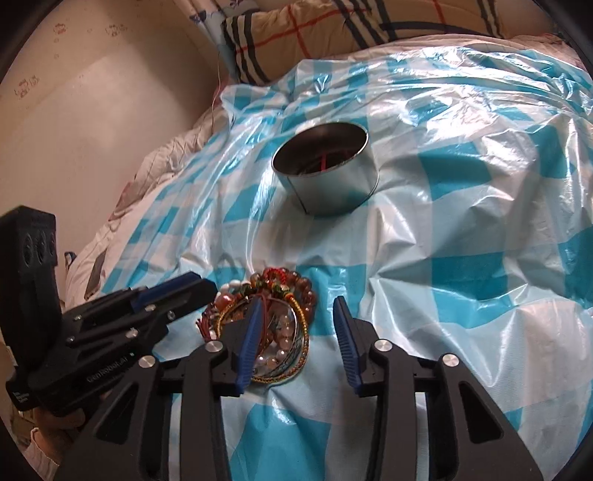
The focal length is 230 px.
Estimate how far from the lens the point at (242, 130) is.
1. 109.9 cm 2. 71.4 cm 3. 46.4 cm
3
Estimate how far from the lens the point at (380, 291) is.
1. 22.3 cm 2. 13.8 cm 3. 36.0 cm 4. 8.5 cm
2
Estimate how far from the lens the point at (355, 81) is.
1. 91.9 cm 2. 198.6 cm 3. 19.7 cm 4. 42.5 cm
4
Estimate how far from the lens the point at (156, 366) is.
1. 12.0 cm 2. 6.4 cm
2
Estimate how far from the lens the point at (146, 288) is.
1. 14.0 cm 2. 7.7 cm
1
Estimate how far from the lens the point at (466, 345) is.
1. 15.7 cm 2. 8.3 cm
2
